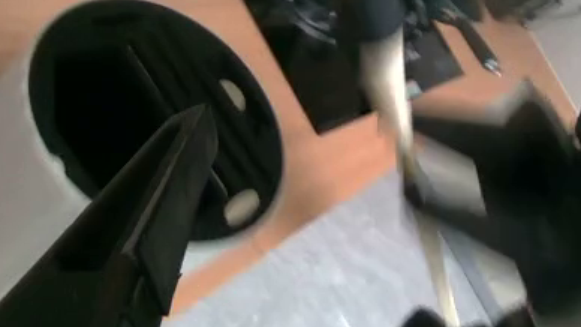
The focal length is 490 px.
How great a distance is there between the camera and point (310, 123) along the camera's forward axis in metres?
0.674

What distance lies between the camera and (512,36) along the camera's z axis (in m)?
1.699

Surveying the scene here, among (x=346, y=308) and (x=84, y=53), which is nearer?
(x=84, y=53)

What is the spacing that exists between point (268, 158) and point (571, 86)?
6.892 feet

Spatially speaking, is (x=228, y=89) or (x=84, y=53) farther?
(x=228, y=89)

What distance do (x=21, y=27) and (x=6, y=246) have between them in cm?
25.1

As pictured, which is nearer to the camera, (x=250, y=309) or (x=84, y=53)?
(x=84, y=53)

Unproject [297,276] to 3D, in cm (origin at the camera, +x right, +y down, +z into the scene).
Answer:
(2.6, 35.7, 156.3)

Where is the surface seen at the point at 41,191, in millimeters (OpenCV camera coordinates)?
(-100, 11, 213)

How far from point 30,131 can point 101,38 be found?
5.7cm

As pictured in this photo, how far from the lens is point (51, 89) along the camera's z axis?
21.1cm

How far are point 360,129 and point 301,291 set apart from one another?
91.4 centimetres

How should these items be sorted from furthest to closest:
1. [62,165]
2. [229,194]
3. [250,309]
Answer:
[250,309]
[229,194]
[62,165]

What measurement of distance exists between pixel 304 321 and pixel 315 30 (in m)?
1.016

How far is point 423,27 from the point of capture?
0.974 meters

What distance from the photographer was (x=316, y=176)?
0.634 meters

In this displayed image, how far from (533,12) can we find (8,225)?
190.7 centimetres

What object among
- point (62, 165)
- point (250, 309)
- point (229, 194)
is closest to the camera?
point (62, 165)

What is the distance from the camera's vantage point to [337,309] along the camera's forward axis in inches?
64.45

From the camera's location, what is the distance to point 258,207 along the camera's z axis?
25.6cm

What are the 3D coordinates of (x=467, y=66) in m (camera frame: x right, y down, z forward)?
(0.451, -0.247, 1.169)

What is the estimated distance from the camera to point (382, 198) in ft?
6.710

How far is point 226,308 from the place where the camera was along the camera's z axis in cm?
135.1
